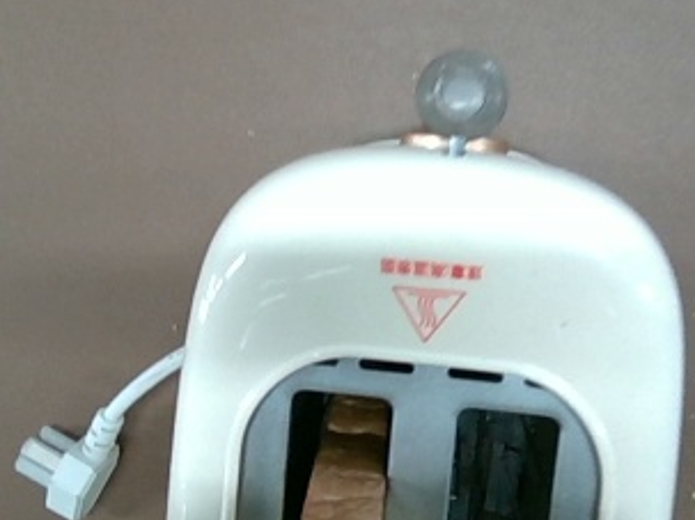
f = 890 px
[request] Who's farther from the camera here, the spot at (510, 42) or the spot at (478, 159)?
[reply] spot at (510, 42)
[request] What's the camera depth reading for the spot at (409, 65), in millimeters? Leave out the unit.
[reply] 366
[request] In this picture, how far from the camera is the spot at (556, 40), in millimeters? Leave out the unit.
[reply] 359
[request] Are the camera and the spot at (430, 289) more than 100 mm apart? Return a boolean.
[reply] True
